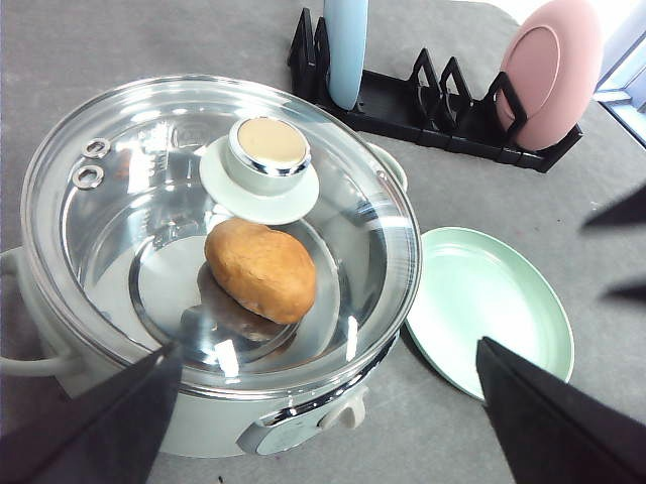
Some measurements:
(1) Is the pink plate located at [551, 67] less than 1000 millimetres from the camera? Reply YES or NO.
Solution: YES
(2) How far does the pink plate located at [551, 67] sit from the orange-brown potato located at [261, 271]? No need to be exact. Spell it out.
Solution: four hundred eighty-six millimetres
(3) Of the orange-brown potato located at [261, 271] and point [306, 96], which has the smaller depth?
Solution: the orange-brown potato located at [261, 271]
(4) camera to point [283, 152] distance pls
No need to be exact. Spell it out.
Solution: two hundred fifty-one millimetres
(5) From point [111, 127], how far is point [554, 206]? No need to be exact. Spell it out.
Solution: five hundred ninety-three millimetres
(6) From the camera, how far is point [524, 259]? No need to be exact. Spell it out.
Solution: five hundred thirty-six millimetres
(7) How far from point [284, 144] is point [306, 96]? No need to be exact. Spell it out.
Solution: three hundred forty-two millimetres
